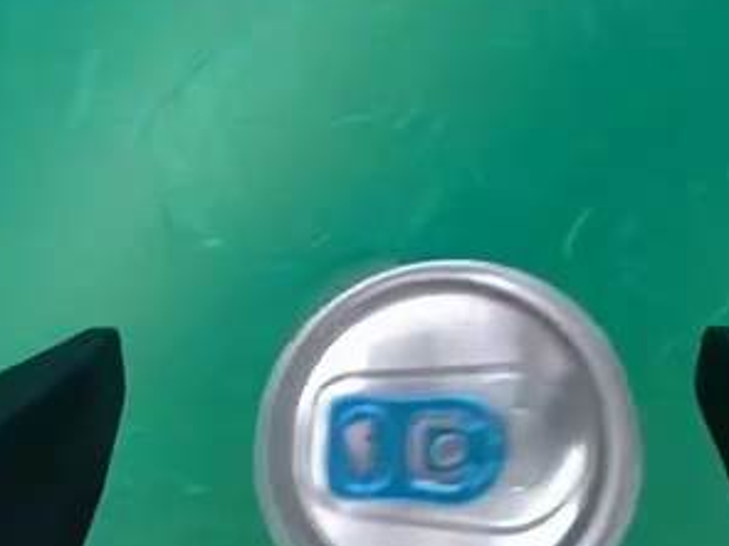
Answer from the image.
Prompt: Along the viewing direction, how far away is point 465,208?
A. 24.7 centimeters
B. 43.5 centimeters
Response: A.

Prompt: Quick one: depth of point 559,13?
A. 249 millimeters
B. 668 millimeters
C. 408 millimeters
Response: A.

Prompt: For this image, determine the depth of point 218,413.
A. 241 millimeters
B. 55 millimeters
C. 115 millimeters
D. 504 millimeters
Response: A.

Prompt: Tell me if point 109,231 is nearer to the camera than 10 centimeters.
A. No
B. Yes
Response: A.

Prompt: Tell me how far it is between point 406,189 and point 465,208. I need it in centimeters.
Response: 1.9 centimeters

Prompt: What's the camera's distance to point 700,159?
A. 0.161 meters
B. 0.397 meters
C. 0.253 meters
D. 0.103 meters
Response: C.

